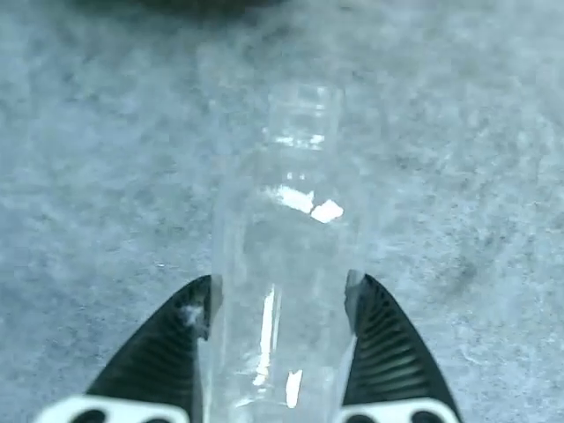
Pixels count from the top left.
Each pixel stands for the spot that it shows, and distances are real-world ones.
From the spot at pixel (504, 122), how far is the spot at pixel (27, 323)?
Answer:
231 mm
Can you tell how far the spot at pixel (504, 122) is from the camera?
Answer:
162 mm
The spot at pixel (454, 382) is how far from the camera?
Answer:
207 mm
